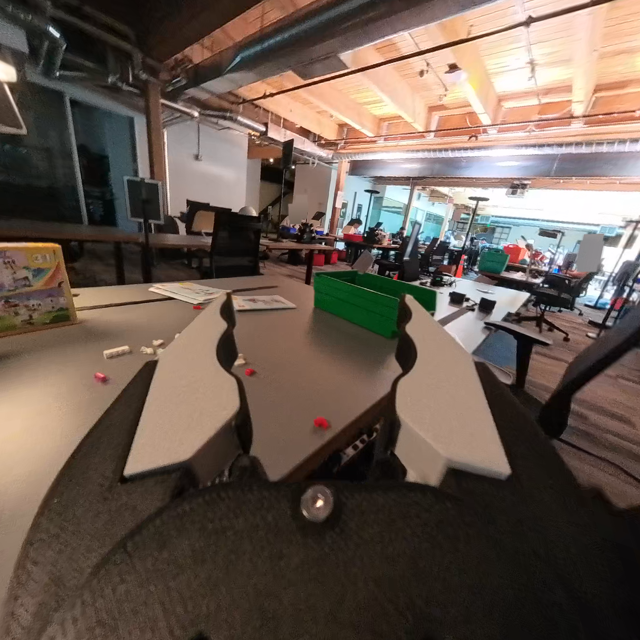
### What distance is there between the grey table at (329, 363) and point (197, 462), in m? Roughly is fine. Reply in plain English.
Around 0.43 meters, point to point.

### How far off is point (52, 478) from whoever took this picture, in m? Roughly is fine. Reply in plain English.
It's 0.23 meters away.

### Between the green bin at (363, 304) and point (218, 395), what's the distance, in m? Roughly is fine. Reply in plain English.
Around 0.61 meters, point to point.

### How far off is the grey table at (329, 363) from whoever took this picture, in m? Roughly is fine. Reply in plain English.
0.49 meters or so.

